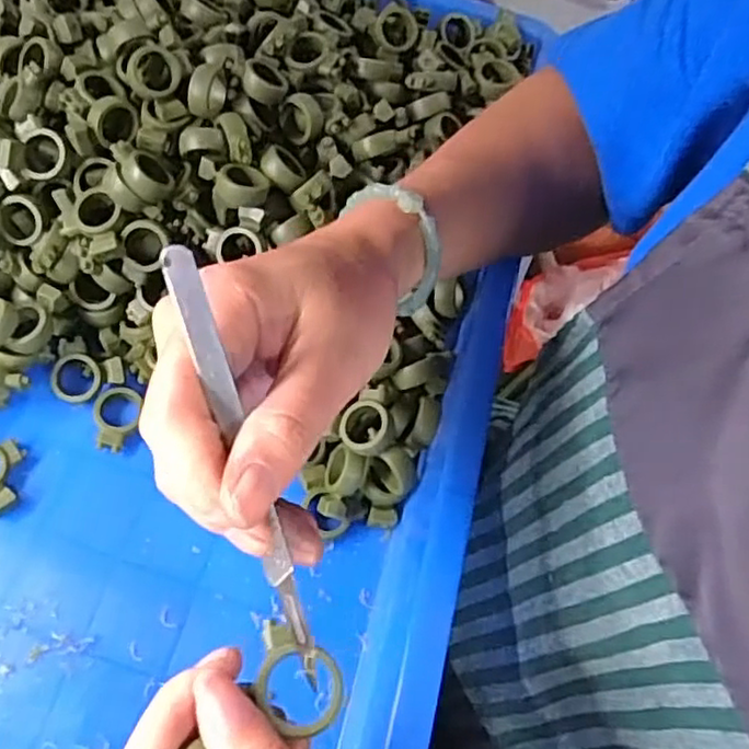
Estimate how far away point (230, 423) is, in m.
0.209
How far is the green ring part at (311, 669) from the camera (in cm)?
22.2
